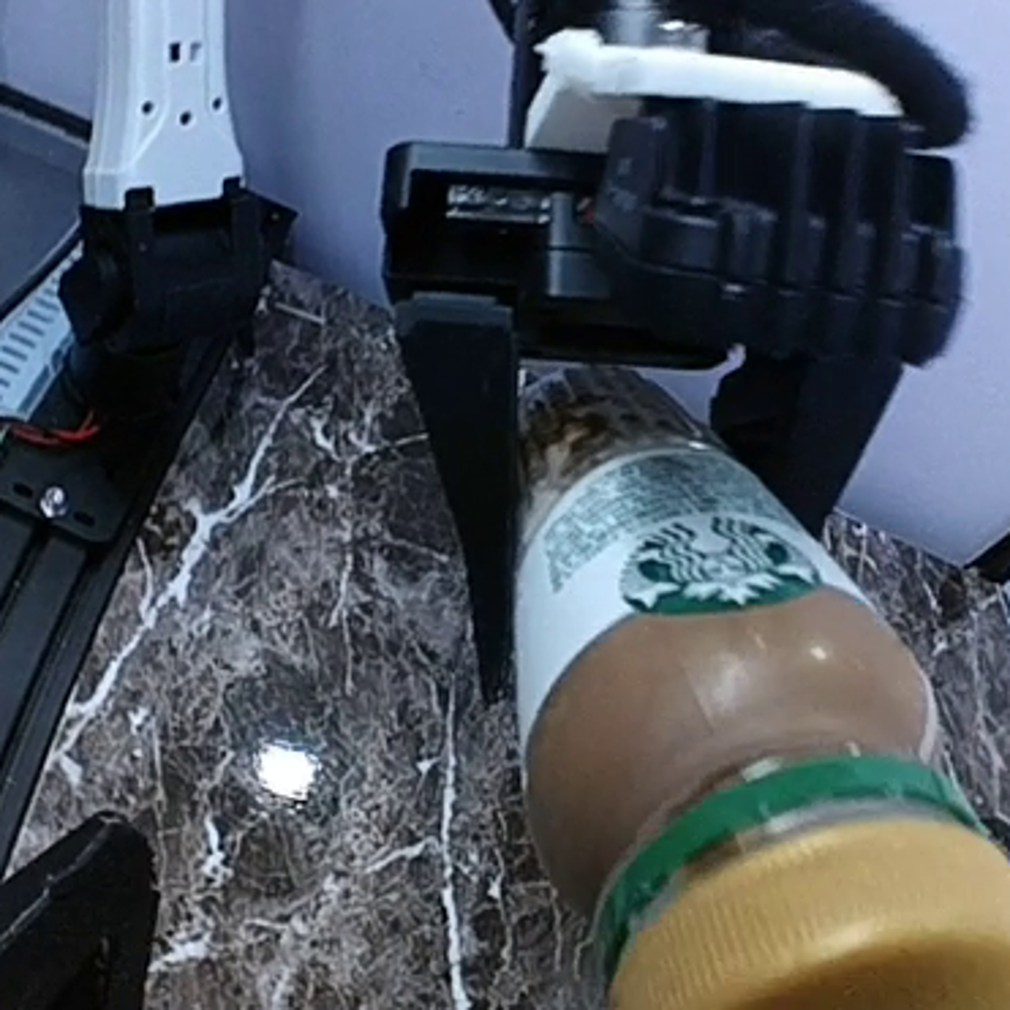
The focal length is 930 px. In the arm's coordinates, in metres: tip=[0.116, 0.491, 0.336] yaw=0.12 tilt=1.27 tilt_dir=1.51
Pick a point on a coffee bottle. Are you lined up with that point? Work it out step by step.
Coffee bottle: pixel (799, 897)
Going straight down, the gripper lands at: (549, 884)
Gap right in the image: about -0.002 m
Gap up in the image: about -0.012 m
Image right, in the arm's axes = (cos(yaw), sin(yaw)) = (cos(0.12), sin(0.12)) = (0.993, 0.120)
Image up, in the arm's axes = (-sin(yaw), cos(yaw)) = (-0.120, 0.993)
Move = gap right * image right + gap up * image up = -0.002 * (0.993, 0.120) + (-0.012) * (-0.120, 0.993) = (-0.001, -0.012) m
Target = tip + move = (0.116, 0.491) + (-0.001, -0.012) = (0.115, 0.479) m
Distance to move = sqrt((-0.001)^2 + (-0.012)^2) = 0.012 m
Lined up (within 0.02 m)? 0.012 < 0.02, so yes
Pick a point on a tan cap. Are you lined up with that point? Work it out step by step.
Tan cap: pixel (864, 940)
Going straight down, the gripper lands at: (549, 884)
Gap right in the image: about 0.000 m
Gap up in the image: about -0.016 m
Image right, in the arm's axes = (cos(yaw), sin(yaw)) = (cos(0.12), sin(0.12)) = (0.993, 0.120)
Image up, in the arm's axes = (-sin(yaw), cos(yaw)) = (-0.120, 0.993)
Move = gap right * image right + gap up * image up = 0.000 * (0.993, 0.120) + (-0.016) * (-0.120, 0.993) = (0.002, -0.016) m
Target = tip + move = (0.116, 0.491) + (0.002, -0.016) = (0.118, 0.475) m
Distance to move = sqrt(0.002^2 + (-0.016)^2) = 0.016 m
Lined up (within 0.02 m)? 0.016 < 0.02, so yes
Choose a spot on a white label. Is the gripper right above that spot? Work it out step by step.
White label: pixel (671, 529)
Going straight down, the gripper lands at: (549, 884)
Gap right in the image: about 0.006 m
Gap up in the image: about 0.039 m
Image right, in the arm's axes = (cos(yaw), sin(yaw)) = (cos(0.12), sin(0.12)) = (0.993, 0.120)
Image up, in the arm's axes = (-sin(yaw), cos(yaw)) = (-0.120, 0.993)
Move = gap right * image right + gap up * image up = 0.006 * (0.993, 0.120) + 0.039 * (-0.120, 0.993) = (0.001, 0.039) m
Target = tip + move = (0.116, 0.491) + (0.001, 0.039) = (0.117, 0.530) m
Distance to move = sqrt(0.001^2 + 0.039^2) = 0.039 m
Lined up (within 0.02 m)? 0.039 >= 0.02, so no
